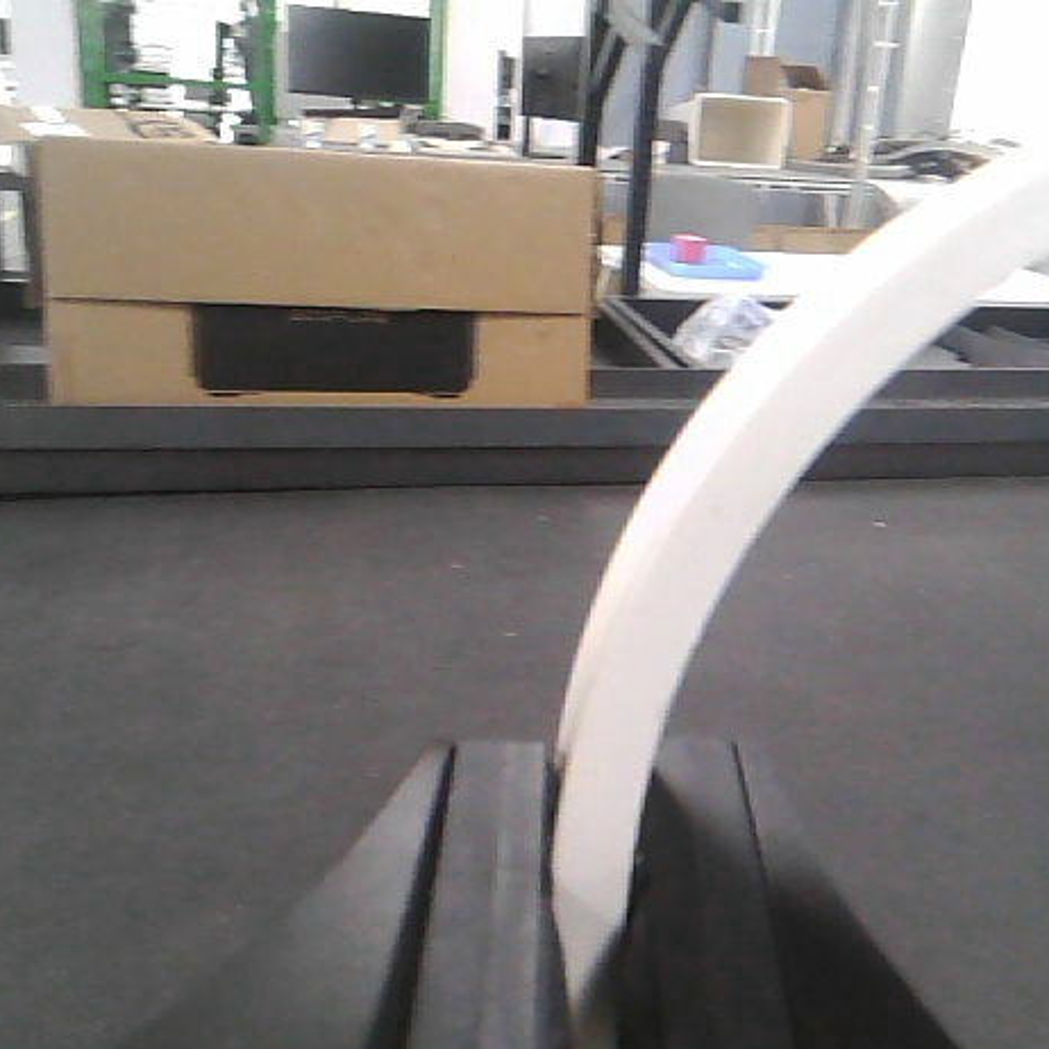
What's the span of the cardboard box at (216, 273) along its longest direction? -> 43.9 centimetres.
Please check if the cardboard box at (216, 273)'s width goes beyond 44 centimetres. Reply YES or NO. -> NO.
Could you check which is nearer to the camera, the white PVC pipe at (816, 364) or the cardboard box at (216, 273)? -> The white PVC pipe.
